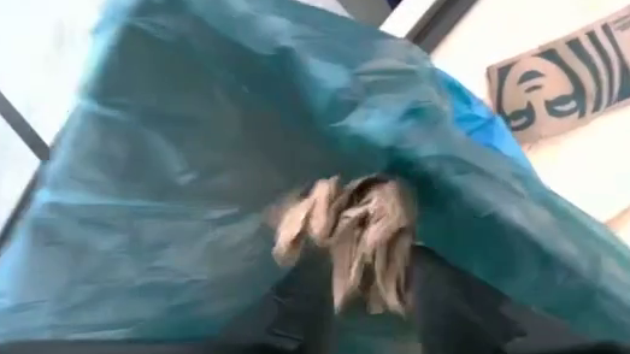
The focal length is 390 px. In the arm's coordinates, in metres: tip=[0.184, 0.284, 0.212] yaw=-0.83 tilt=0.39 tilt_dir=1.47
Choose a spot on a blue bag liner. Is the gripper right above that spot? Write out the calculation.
Blue bag liner: at (139, 277)
Going straight down, the gripper lands at: (377, 266)
Gap right in the image ≈ -0.071 m
Gap up in the image ≈ -0.006 m
Image right, in the arm's axes = (cos(yaw), sin(yaw)) = (cos(-0.83), sin(-0.83)) = (0.675, -0.738)
Image up, in the arm's axes = (-sin(yaw), cos(yaw)) = (0.738, 0.675)
Move = gap right * image right + gap up * image up = -0.071 * (0.675, -0.738) + (-0.006) * (0.738, 0.675) = (-0.052, 0.048) m
New position = tip + move = (0.184, 0.284) + (-0.052, 0.048) = (0.132, 0.332) m
Distance to move = sqrt((-0.052)^2 + 0.048^2) = 0.071 m
Lined up (within 0.02 m)? 0.071 >= 0.02, so no
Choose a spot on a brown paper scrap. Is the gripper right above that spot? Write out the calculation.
Brown paper scrap: at (594, 71)
Going straight down, the gripper lands at: (377, 266)
Gap right in the image ≈ 0.115 m
Gap up in the image ≈ 0.097 m
Image right, in the arm's axes = (cos(yaw), sin(yaw)) = (cos(-0.83), sin(-0.83)) = (0.675, -0.738)
Image up, in the arm's axes = (-sin(yaw), cos(yaw)) = (0.738, 0.675)
Move = gap right * image right + gap up * image up = 0.115 * (0.675, -0.738) + 0.097 * (0.738, 0.675) = (0.149, -0.019) m
New position = tip + move = (0.184, 0.284) + (0.149, -0.019) = (0.333, 0.265) m
Distance to move = sqrt(0.149^2 + (-0.019)^2) = 0.150 m
Lined up (within 0.02 m)? 0.150 >= 0.02, so no
